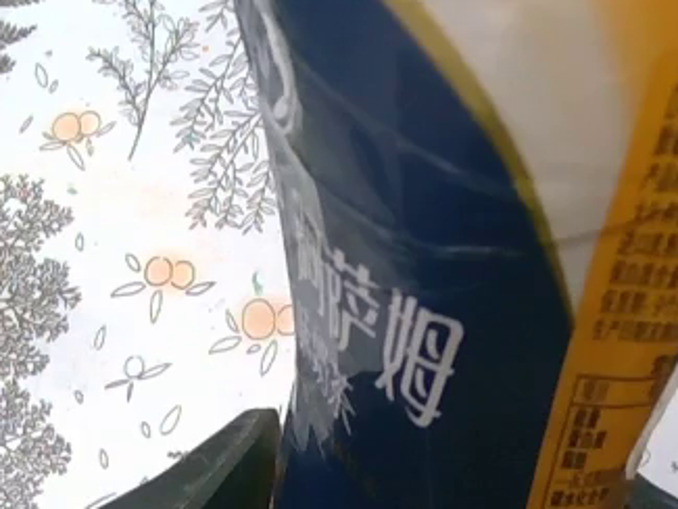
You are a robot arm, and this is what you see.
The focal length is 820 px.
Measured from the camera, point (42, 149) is 28.8 cm away.
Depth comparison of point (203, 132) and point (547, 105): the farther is point (203, 132).
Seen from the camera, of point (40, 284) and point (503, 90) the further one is point (40, 284).
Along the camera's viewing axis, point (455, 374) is 6.5 cm out.
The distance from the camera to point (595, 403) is 6.3 cm.
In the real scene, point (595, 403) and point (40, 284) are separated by 24.0 cm, point to point.
